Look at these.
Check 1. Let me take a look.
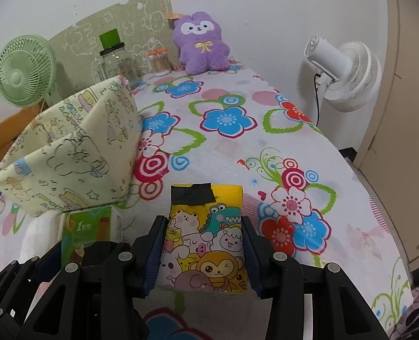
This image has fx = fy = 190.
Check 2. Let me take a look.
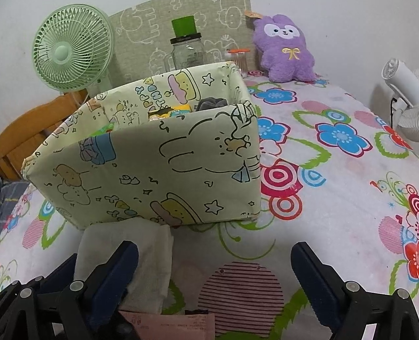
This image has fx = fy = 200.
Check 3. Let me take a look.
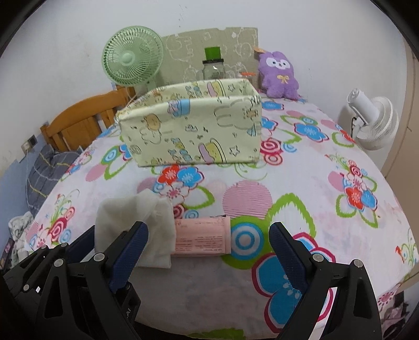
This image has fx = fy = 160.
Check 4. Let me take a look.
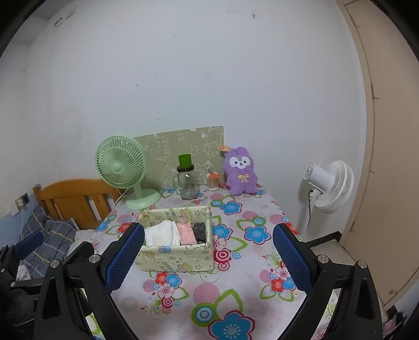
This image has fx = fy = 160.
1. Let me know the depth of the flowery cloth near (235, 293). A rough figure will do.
roughly 27 cm
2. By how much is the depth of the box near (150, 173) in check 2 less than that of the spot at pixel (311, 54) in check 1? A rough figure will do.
31 cm
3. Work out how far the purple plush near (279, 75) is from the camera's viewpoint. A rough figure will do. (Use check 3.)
roughly 42 cm
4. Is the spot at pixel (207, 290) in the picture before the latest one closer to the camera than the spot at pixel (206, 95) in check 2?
yes
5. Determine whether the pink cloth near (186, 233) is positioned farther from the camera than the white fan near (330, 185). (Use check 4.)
no
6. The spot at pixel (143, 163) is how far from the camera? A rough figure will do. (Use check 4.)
roughly 56 cm
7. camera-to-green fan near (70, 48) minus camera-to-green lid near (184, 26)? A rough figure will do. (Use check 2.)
roughly -8 cm
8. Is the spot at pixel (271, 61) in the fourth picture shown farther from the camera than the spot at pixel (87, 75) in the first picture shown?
yes
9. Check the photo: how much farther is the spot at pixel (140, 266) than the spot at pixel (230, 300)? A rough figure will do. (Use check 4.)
roughly 7 cm
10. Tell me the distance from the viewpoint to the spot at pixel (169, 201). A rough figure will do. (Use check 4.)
roughly 68 cm
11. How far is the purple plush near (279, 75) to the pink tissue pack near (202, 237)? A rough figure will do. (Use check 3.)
roughly 55 cm
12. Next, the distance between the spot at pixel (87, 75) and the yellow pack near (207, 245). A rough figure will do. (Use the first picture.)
roughly 67 cm
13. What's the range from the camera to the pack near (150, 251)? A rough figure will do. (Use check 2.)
roughly 13 cm
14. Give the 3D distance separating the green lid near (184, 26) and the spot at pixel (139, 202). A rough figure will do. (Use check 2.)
roughly 40 cm
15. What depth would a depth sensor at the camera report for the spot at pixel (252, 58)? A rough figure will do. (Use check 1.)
roughly 56 cm
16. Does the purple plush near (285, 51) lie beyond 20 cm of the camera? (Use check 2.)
yes
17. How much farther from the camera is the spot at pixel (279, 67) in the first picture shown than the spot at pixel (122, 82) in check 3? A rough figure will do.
19 cm
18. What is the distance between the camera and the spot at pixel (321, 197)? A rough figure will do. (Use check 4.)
roughly 67 cm
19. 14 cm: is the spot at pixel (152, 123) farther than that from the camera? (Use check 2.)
no
